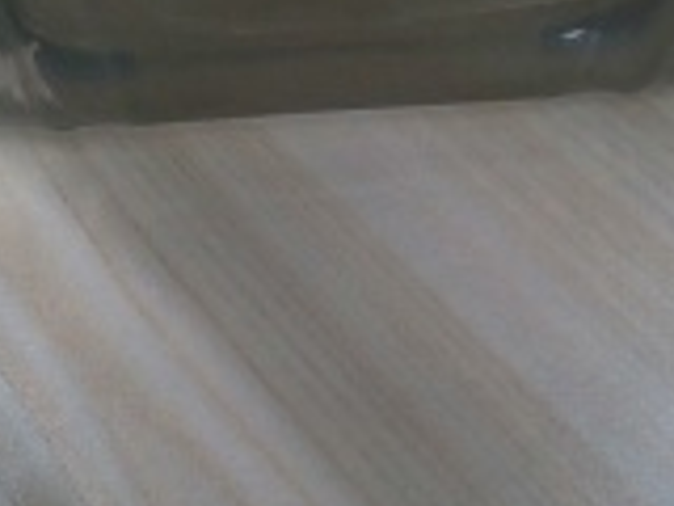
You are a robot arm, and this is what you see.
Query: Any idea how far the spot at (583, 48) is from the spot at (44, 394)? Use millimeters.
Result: 85
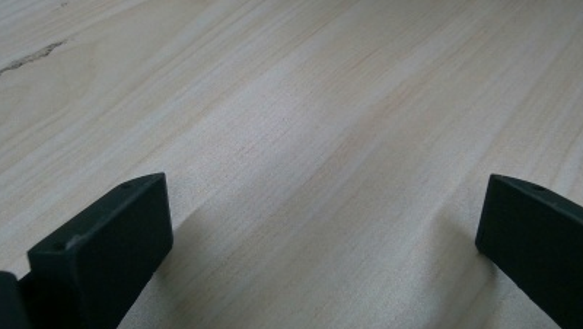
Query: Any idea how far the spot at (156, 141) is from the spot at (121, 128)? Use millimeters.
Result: 15
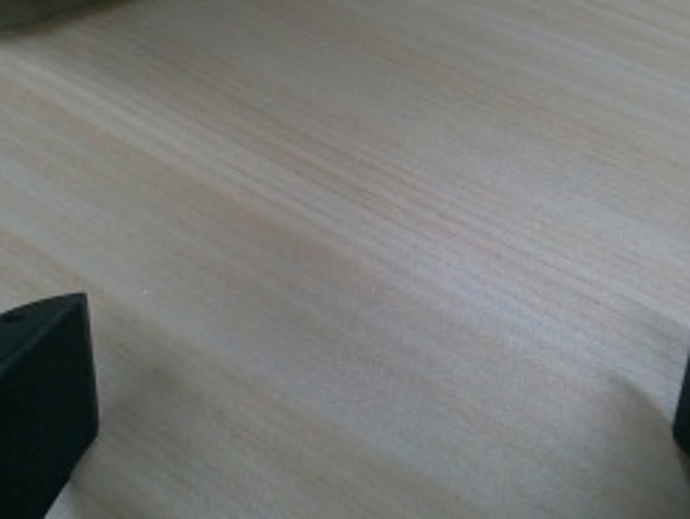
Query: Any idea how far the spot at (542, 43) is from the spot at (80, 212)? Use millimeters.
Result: 105
